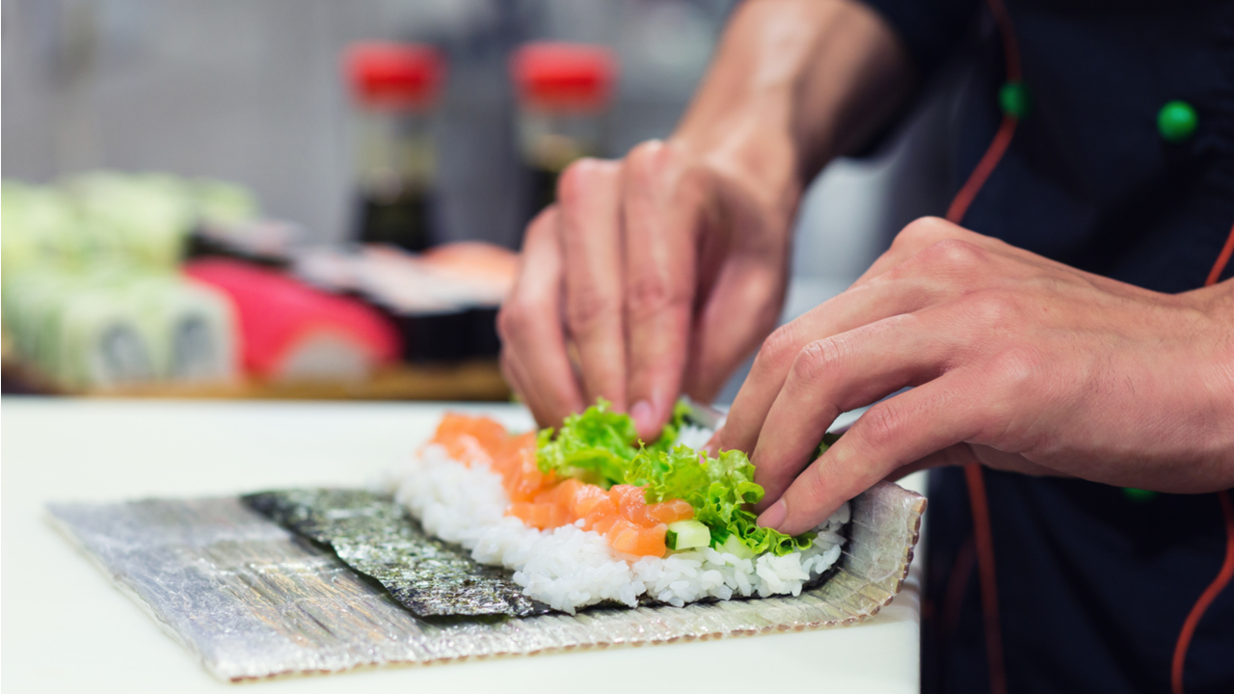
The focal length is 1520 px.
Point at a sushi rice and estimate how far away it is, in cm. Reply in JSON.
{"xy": [590, 553], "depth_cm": 46.5}
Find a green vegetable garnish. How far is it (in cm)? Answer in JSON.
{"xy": [665, 474], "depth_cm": 48.1}
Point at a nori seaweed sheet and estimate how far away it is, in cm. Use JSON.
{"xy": [397, 553], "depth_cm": 49.8}
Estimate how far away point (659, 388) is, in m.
0.567
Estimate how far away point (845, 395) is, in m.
0.460
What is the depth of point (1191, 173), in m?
0.581
